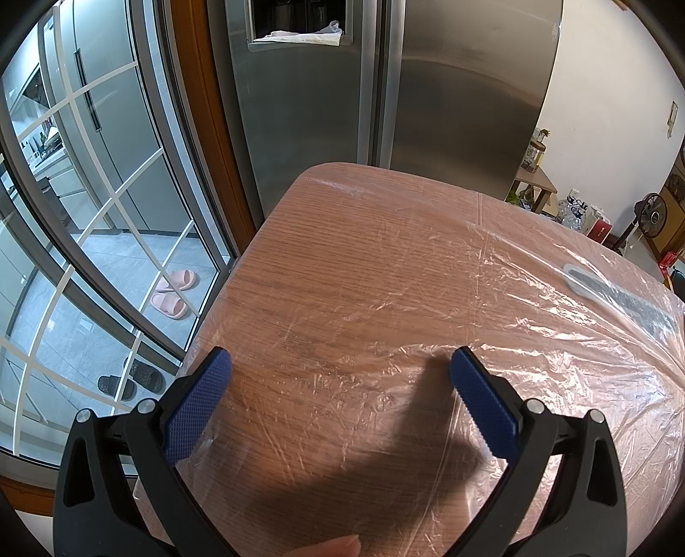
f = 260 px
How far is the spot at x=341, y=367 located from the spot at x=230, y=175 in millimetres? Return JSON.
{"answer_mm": 940}

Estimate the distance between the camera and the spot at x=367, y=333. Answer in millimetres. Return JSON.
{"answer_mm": 120}

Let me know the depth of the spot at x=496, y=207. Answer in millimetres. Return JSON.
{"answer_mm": 177}

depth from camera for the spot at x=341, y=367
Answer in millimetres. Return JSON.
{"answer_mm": 111}

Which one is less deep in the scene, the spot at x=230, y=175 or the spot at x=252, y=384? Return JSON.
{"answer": "spot at x=252, y=384"}

